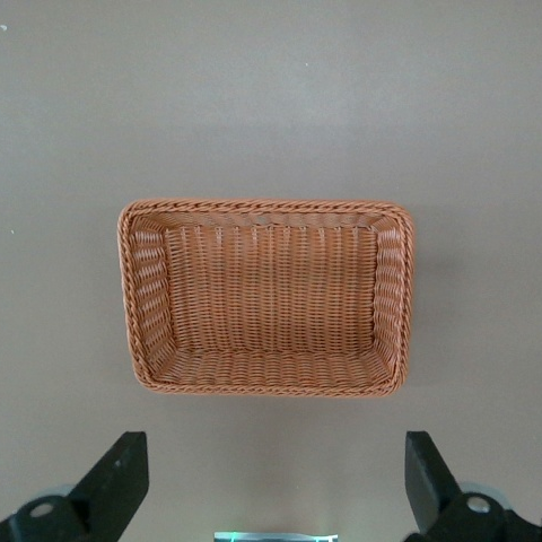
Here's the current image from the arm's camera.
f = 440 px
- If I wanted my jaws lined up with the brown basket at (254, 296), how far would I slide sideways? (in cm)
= left by 5.7
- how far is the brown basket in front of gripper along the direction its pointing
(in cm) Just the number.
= 41.4
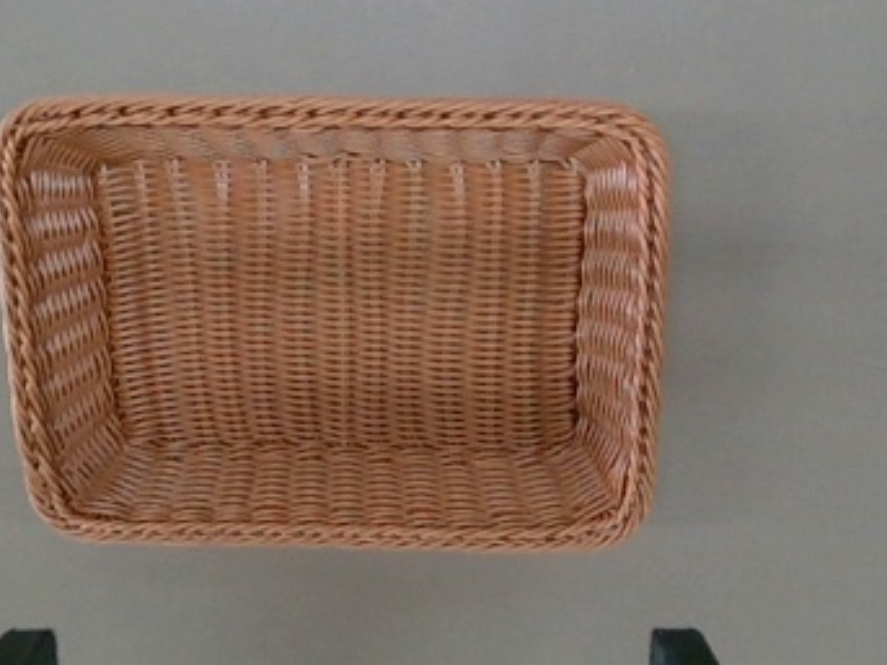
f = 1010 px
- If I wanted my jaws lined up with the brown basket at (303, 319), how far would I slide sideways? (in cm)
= left by 5.7
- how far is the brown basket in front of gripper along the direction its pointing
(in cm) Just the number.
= 41.4
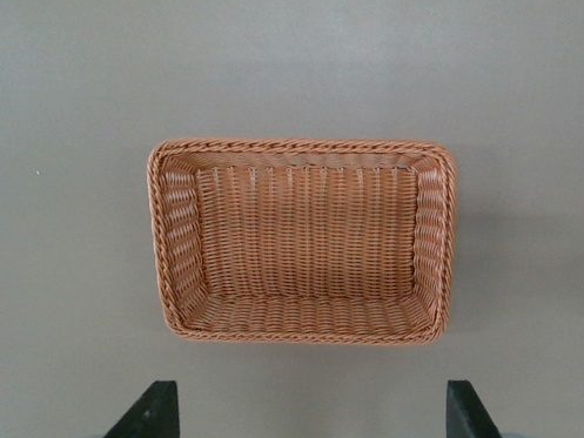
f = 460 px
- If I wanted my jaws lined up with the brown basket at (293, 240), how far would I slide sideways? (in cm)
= left by 5.2
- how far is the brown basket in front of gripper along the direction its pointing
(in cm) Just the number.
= 41.4
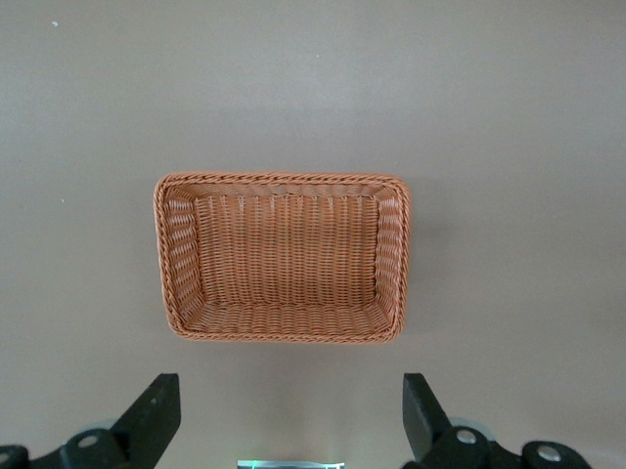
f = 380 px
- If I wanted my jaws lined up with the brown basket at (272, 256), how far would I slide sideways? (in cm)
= left by 5.7
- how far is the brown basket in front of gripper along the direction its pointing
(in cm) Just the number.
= 41.4
